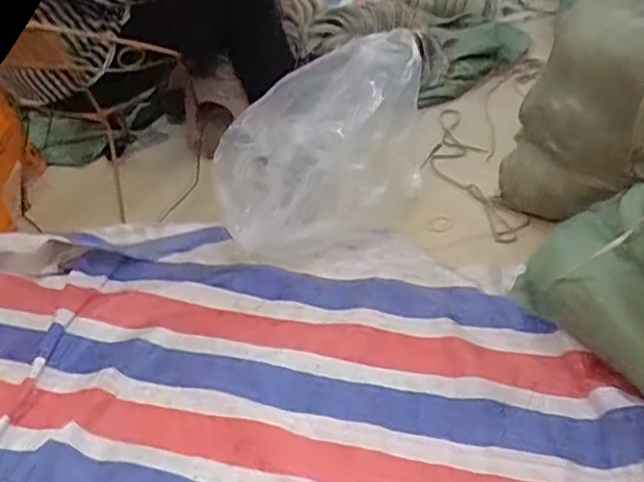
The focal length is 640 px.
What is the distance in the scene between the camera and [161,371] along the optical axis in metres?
1.081

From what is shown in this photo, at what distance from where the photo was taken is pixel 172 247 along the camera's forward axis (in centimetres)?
128.3

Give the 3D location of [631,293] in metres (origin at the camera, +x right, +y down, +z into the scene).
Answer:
(0.427, 0.072, 0.891)

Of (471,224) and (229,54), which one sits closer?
(471,224)

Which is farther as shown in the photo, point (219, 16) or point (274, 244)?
point (219, 16)

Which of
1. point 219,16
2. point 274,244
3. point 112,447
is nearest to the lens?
point 112,447

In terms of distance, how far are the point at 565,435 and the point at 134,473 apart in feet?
2.041

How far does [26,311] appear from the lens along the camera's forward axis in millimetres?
1230

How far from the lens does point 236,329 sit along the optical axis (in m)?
1.147

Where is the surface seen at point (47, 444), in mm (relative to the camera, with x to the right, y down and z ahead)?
(-409, 303, 960)

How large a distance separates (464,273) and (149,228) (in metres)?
0.632

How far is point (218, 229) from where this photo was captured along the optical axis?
1.260 metres

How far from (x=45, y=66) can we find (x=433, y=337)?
2.809 feet

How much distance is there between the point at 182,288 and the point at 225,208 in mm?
178

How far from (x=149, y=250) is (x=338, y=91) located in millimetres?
487

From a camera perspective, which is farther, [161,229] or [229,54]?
[229,54]

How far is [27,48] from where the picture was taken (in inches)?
46.26

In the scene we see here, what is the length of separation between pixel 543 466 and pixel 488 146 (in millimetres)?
912

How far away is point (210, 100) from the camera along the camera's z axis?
1494mm

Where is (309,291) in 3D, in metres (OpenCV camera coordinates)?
(-0.024, 0.093, 1.182)

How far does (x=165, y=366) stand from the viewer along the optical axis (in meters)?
1.085

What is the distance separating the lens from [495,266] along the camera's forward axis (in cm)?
117.4

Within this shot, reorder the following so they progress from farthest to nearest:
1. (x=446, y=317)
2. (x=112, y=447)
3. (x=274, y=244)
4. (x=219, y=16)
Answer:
(x=219, y=16)
(x=274, y=244)
(x=446, y=317)
(x=112, y=447)
